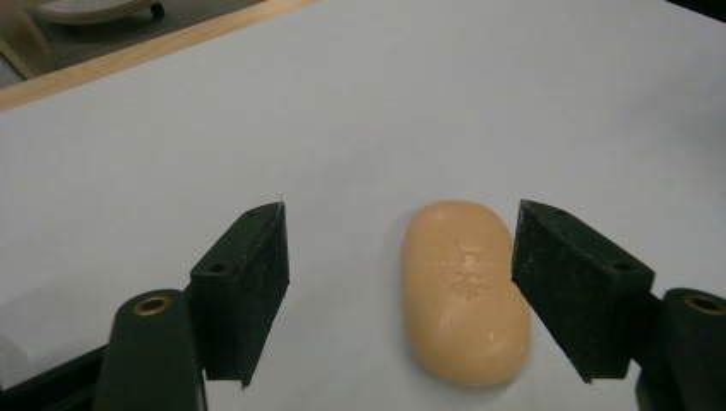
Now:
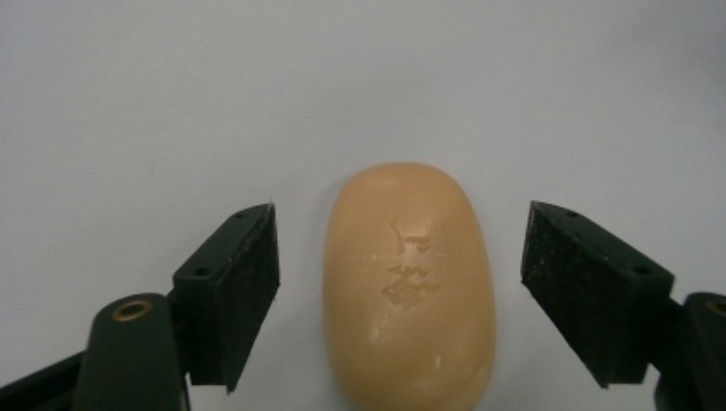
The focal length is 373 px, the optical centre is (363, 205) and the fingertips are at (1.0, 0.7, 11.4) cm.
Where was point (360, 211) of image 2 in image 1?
[430, 231]
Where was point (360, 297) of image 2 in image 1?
[434, 290]
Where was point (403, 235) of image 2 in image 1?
[463, 249]
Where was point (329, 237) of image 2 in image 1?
[406, 248]
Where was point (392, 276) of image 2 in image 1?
[457, 277]
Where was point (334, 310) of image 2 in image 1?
[413, 299]
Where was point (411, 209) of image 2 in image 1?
[468, 232]
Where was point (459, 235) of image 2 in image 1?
[503, 252]
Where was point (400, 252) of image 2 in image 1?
[462, 261]
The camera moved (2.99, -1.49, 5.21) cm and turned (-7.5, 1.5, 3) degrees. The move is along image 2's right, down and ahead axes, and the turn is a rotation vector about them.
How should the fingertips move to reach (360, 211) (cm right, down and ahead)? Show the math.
In image 1: (430, 231)
Lens distortion: small
With the camera's turn undone = (430, 231) rotated by (7.5, -1.5, -3) degrees = (420, 179)
Parallax in x = 420 - 360 = 60 px
Pixels from centre = 420 - 363 = 57 px
Depth = (focal length * move right - pixels from centre * move ahead) / parallax = (373 * 2.99 - 57 * 5.21) / 60 = (1115.27 - 296.97) / 60 = 818.3 / 60 = 13.6 cm
Right of the camera = (x - centre x) * depth / focal length = (360 - 363) * 13.6 / 373 = -0.1 cm
Down from the camera = (y - centre y) * depth / focal length = (211 - 205) * 13.6 / 373 = 0.2 cm
Offset = (right, down, depth) - fingertips = (-0.1, 0.2, 13.6) - (1.0, 0.7, 11.4) = (-1.1, -0.5, 2.2) cm
Between the fingers? no
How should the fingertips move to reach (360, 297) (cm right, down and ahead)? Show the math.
In image 1: (434, 290)
Lens distortion: small
With the camera's turn undone = (434, 290) rotated by (7.5, -1.5, -3) degrees = (426, 236)
Parallax in x = 426 - 360 = 66 px
Pixels from centre = 426 - 363 = 63 px
Depth = (focal length * move right - pixels from centre * move ahead) / parallax = (373 * 2.99 - 63 * 5.21) / 66 = (1115.27 - 328.23) / 66 = 787.04 / 66 = 11.9 cm
Right of the camera = (x - centre x) * depth / focal length = (360 - 363) * 11.9 / 373 = -0.1 cm
Down from the camera = (y - centre y) * depth / focal length = (297 - 205) * 11.9 / 373 = 2.9 cm
Offset = (right, down, depth) - fingertips = (-0.1, 2.9, 11.9) - (1.0, 0.7, 11.4) = (-1.1, 2.2, 0.5) cm
Between the fingers? no
